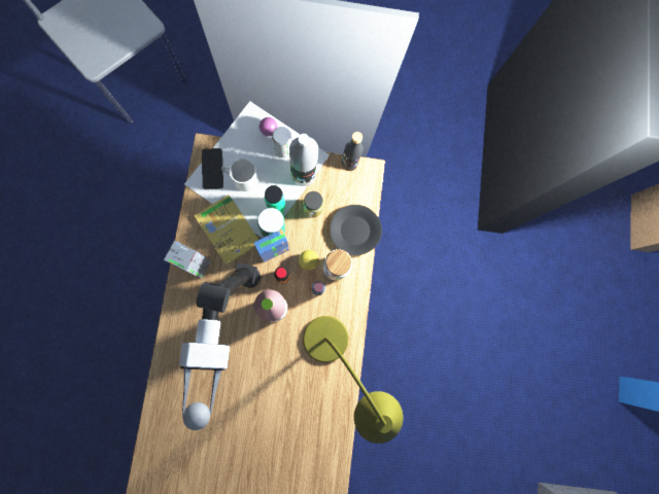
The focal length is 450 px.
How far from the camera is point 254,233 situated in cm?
152.7

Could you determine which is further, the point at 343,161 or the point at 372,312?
the point at 372,312

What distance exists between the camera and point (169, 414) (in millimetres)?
1426

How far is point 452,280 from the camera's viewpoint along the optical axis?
2.45 m

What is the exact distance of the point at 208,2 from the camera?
1417 millimetres

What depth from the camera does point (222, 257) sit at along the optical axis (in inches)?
59.27

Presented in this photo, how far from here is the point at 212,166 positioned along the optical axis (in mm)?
1564

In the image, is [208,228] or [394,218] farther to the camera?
[394,218]

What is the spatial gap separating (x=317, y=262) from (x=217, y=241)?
0.34 metres

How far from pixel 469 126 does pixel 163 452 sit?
224.7 centimetres

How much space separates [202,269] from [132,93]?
158.4 centimetres

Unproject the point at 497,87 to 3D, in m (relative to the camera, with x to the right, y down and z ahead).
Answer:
(0.932, -0.881, 2.490)

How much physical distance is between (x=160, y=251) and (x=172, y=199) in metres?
0.29

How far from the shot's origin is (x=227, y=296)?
3.296 ft

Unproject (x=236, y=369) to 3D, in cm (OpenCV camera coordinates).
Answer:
(-30.3, 40.0, 146.1)

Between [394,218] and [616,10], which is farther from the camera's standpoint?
[394,218]

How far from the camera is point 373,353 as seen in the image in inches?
92.83
